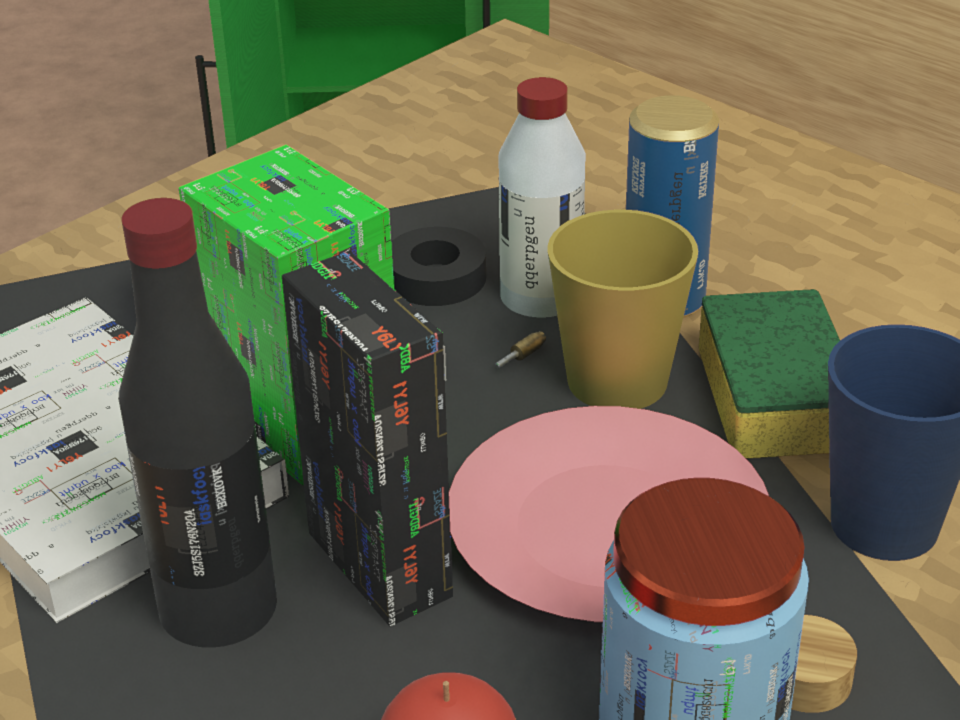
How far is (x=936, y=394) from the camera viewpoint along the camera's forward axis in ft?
2.810

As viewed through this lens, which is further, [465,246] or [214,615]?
[465,246]

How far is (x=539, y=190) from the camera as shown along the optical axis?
3.232 feet

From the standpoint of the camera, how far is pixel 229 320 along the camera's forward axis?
89.9 centimetres

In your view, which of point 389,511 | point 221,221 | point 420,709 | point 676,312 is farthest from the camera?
point 676,312

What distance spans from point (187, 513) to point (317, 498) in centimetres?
10.1

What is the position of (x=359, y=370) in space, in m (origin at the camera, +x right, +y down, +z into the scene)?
(-0.054, 0.005, 0.740)

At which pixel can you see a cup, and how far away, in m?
[620,321], 0.911 m

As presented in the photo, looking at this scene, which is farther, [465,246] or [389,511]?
[465,246]

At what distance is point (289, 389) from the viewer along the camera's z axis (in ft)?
2.868

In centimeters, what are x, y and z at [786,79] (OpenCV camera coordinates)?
(24.3, -22.2, 130.6)

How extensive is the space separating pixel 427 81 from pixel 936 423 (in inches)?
24.96

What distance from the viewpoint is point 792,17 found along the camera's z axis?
1.274 m

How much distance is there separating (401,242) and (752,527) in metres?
0.449

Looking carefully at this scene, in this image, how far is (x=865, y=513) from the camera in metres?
0.839

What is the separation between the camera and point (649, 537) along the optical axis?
685 mm

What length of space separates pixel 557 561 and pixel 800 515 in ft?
0.451

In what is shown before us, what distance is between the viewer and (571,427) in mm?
928
